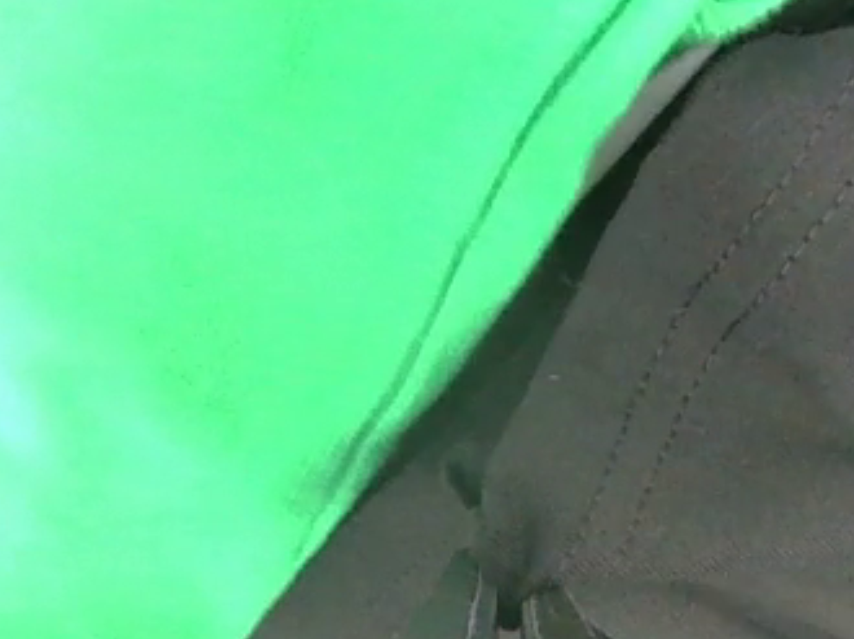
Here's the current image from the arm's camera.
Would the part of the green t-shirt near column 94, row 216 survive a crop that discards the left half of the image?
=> no
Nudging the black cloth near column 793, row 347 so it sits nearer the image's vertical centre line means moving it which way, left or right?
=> left
